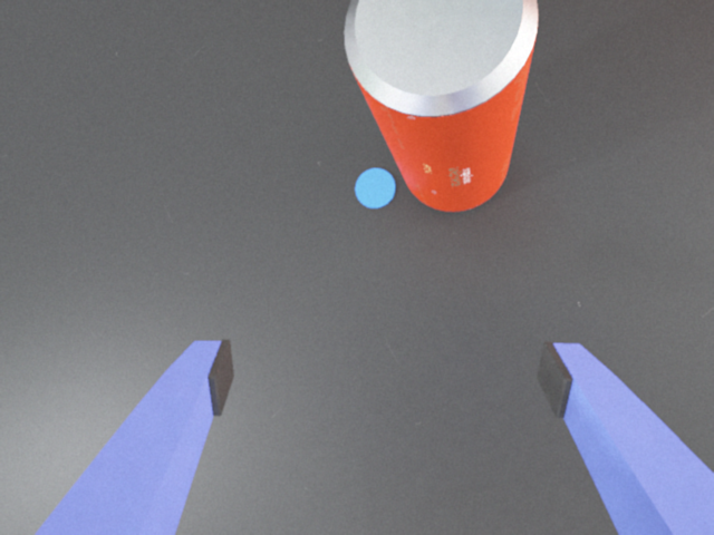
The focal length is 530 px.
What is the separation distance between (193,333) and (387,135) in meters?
0.171

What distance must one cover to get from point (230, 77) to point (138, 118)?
0.202ft

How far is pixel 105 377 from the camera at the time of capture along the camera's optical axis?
0.304 meters

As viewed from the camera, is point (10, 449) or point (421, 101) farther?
point (10, 449)

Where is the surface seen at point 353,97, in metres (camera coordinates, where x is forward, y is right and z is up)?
(0.289, -0.002, 0.092)

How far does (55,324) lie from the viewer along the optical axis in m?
0.315

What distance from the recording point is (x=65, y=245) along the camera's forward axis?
31.9 centimetres

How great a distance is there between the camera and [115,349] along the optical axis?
304mm

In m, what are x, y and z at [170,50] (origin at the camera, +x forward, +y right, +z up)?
(0.317, -0.111, 0.129)

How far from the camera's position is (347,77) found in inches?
11.46

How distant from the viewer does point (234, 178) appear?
29.9 centimetres

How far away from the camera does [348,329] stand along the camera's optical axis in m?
0.276

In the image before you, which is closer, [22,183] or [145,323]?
[145,323]

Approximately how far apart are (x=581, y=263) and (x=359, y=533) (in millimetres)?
171

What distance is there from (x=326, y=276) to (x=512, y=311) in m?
0.096

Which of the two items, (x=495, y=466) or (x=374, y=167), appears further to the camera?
(x=374, y=167)

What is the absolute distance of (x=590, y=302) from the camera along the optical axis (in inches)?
9.94
